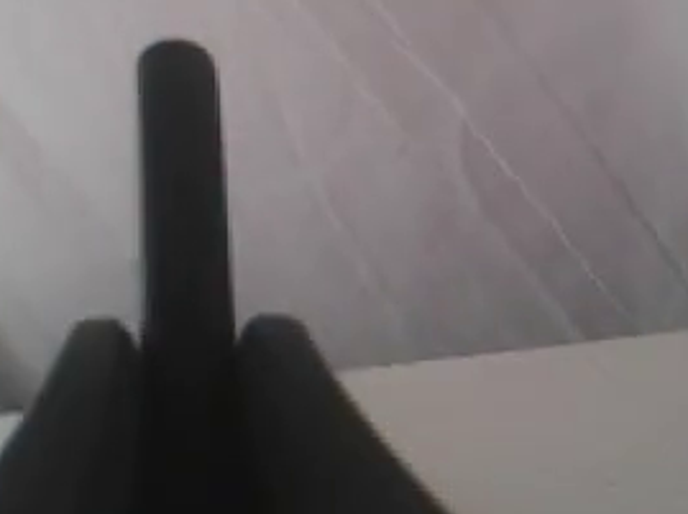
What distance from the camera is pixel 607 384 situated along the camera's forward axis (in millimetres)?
498

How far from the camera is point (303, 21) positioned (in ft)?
2.140

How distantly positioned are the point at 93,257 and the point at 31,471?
2.934 feet

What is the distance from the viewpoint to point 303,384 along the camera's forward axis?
0.104 m

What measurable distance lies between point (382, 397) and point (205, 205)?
49.5 cm

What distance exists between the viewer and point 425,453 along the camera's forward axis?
0.541 m

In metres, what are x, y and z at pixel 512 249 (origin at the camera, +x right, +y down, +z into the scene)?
(0.086, -0.005, 0.677)

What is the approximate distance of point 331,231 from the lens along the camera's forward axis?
766 mm

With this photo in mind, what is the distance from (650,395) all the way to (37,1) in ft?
1.581

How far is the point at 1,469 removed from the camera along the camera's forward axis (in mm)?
92

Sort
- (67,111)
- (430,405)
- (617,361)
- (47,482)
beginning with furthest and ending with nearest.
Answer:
(67,111) > (430,405) > (617,361) > (47,482)

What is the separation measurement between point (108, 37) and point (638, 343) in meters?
0.400

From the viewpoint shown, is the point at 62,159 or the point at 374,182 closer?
the point at 374,182

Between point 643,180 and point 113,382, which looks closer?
point 113,382

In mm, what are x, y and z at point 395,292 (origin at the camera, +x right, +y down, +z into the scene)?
(29, 20, 768)

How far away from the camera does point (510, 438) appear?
1.679ft

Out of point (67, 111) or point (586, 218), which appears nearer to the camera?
point (586, 218)

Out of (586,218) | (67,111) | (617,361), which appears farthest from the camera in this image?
(67,111)

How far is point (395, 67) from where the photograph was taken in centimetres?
63.6

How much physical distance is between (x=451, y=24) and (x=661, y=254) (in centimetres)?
14.2

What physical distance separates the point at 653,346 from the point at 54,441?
0.426 m

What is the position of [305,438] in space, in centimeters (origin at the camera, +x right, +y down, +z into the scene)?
(-0.3, 1.3, 9.5)

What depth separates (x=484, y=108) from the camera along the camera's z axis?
0.618 m
